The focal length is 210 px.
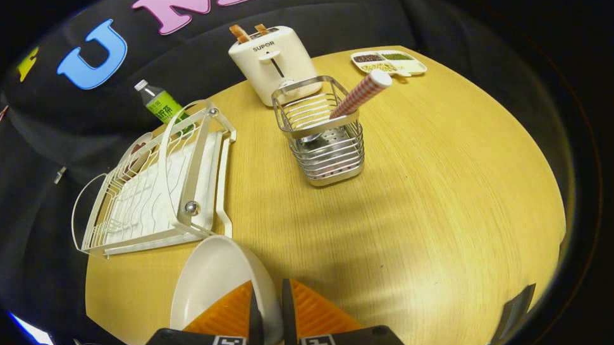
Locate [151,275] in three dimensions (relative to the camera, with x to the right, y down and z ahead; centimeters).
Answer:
(-24.1, 18.0, 21.7)

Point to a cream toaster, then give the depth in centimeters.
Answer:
(274,63), 28.4 centimeters

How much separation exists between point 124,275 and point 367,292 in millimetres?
423

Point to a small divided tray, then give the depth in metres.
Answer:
(389, 62), 0.342 metres

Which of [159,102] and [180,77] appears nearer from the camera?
[159,102]

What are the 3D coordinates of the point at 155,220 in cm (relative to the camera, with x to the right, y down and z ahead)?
(-26.7, 8.9, 28.6)

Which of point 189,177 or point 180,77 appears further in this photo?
point 180,77

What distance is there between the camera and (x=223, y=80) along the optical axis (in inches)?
23.07

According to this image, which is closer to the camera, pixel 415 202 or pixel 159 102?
pixel 415 202

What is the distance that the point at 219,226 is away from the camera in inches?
9.34

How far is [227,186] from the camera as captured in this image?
0.915 feet

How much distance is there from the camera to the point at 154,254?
9.51 inches

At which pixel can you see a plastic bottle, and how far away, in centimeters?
(160, 103), 34.4 centimeters

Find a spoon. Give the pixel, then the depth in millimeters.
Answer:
(361,94), 122 millimeters

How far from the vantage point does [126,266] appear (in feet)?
0.792

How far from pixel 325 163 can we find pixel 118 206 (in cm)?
53.6

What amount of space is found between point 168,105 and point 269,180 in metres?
0.326

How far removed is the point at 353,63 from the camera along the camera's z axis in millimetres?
417

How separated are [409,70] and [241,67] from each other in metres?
0.306

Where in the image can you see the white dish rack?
(157,183)

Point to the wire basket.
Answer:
(320, 134)

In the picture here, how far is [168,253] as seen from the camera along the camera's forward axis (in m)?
0.236

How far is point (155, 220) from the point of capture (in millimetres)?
286
